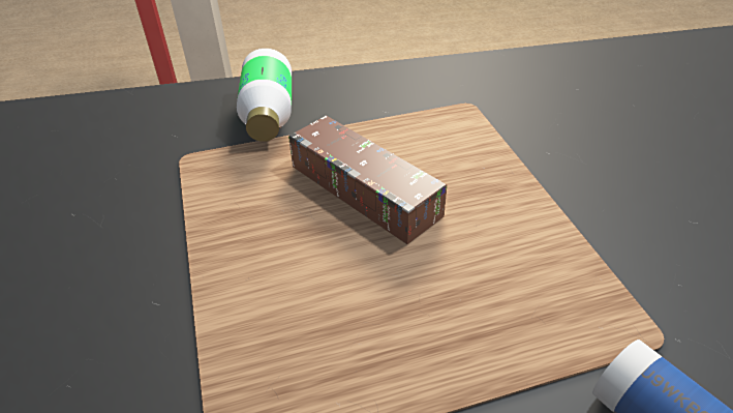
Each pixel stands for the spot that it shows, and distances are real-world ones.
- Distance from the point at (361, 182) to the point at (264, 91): 15.0 centimeters
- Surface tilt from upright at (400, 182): 90°
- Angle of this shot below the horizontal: 42°
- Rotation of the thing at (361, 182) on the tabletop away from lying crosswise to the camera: 45°
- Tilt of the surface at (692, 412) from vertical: 71°
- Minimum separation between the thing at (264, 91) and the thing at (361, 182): 2.8 centimeters
